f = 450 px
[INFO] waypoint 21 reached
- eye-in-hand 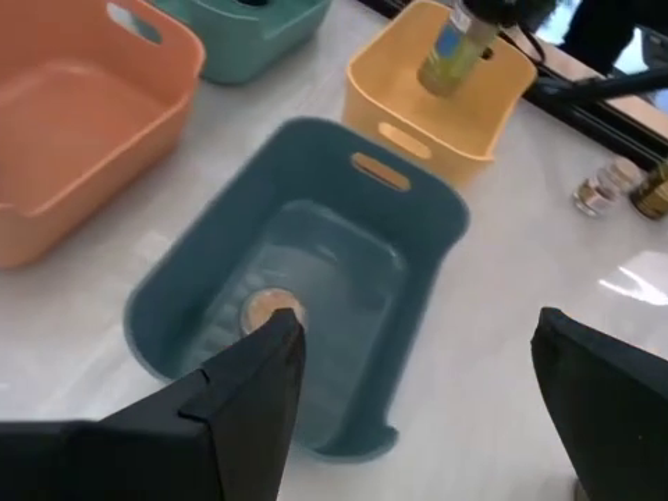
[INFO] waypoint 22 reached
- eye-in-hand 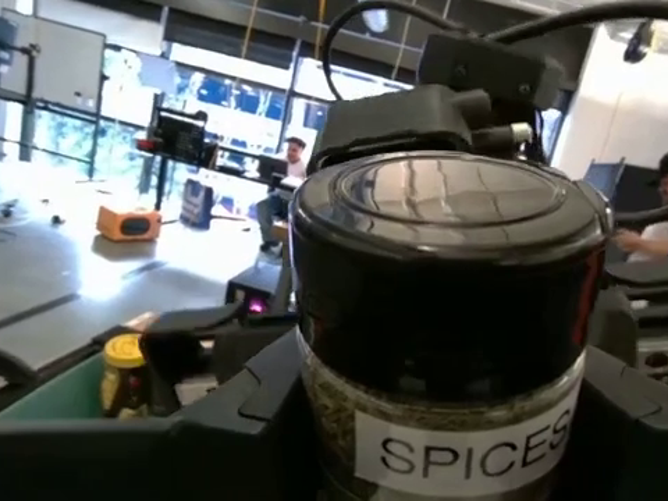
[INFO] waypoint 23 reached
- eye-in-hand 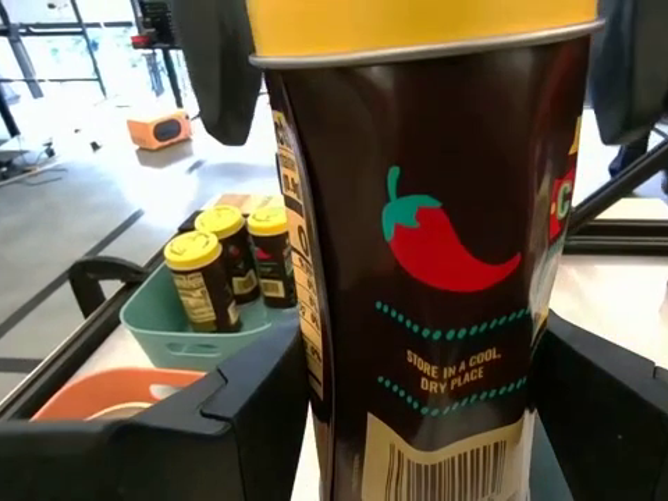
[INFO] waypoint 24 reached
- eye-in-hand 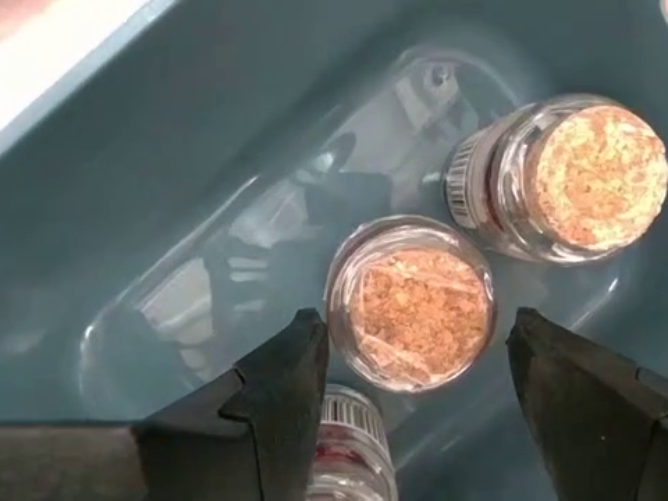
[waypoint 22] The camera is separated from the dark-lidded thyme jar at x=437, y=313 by fifty-three millimetres.
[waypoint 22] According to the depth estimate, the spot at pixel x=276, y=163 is three thousand eight hundred forty-one millimetres from the camera.
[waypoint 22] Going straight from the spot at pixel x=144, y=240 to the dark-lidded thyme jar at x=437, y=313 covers four thousand three hundred fifty-nine millimetres.
